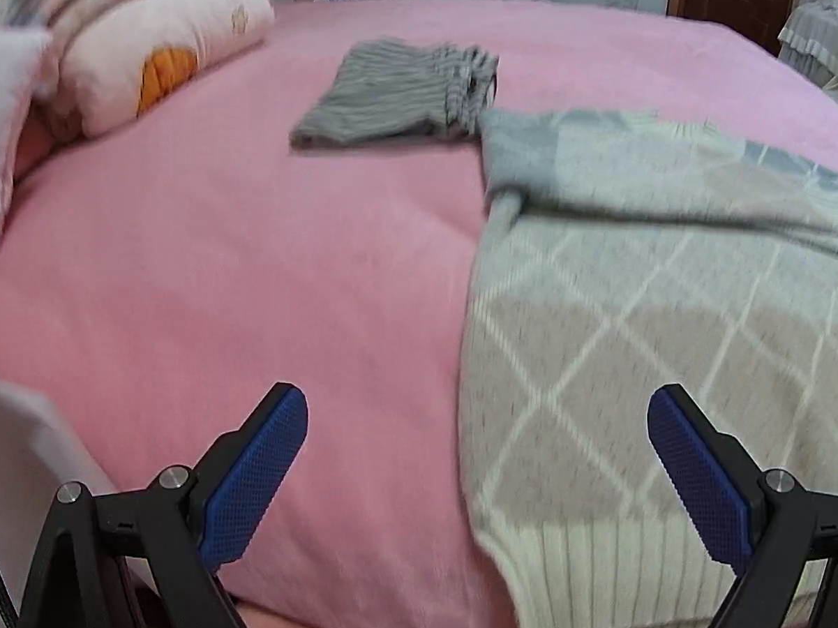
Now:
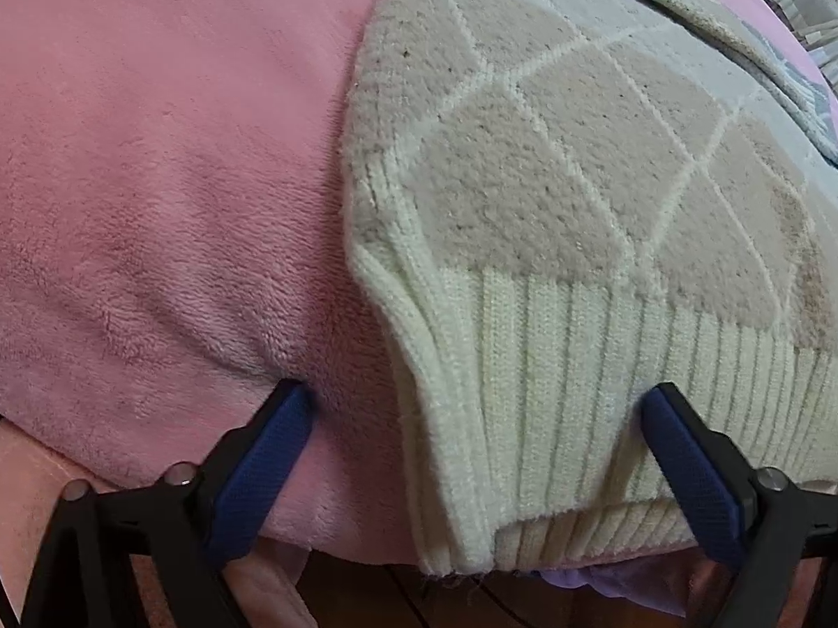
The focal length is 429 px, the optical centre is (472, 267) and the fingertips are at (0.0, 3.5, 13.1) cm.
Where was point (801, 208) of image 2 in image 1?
[799, 383]
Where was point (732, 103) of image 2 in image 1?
[742, 303]
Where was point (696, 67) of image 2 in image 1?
[708, 282]
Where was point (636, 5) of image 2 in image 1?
[654, 236]
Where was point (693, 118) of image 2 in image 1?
[697, 352]
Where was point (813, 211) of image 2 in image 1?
[826, 365]
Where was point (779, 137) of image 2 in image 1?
[794, 301]
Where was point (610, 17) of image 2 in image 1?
[629, 276]
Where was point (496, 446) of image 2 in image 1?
[556, 608]
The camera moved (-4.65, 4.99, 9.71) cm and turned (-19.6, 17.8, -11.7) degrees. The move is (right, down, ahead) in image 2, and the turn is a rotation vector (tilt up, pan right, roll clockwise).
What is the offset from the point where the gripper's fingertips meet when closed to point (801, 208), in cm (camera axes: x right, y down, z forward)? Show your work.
Match in image 1: (799, 383)
Lens distortion: significant, but it mostly cancels in the depth
Corrected for the turn = (799, 383) rotated by (19.6, -17.8, 11.7) degrees = (605, 267)
Shift in x = 605 - 801 = -196 px
Pixels from centre = 605 - 472 = 133 px
Depth = (focal length * move right - pixels from centre * move ahead) / shift = (429 * (-4.65) - 133 * 9.71) / (-196) = (-1994.85 - 1291.43) / (-196) = -3286.28 / (-196) = 16.8 cm
Right of the camera: about 16.6 cm
Down from the camera: about -3.0 cm
Offset = (right, down, depth) - fingertips = (16.6, -3.0, 16.8) - (0.0, 3.5, 13.1) = (16.6, -6.5, 3.7) cm
Between the fingers? no
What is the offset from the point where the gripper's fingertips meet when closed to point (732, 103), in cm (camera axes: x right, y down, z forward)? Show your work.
Match in image 1: (742, 303)
Lens distortion: too large to triangulate
Estimated depth: about 19.0 cm
Right of the camera: about 14.1 cm
Down from the camera: about -8.9 cm
Offset = (right, down, depth) - fingertips = (14.1, -8.9, 19.0) - (0.0, 3.5, 13.1) = (14.1, -12.4, 5.9) cm
Between the fingers? no
